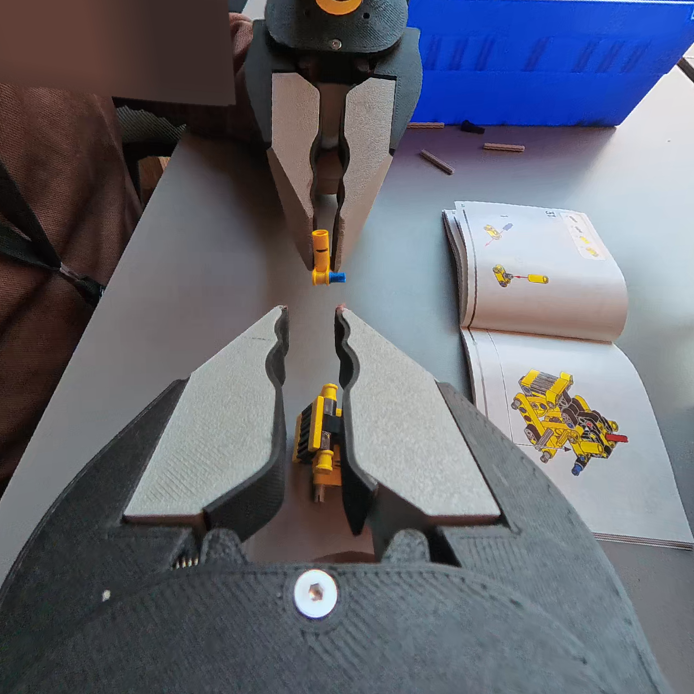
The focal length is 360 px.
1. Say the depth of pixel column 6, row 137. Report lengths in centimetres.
18.8
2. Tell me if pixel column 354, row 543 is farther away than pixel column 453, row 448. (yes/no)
yes
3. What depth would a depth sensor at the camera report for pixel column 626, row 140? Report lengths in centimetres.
40.4
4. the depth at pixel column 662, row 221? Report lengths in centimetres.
33.6
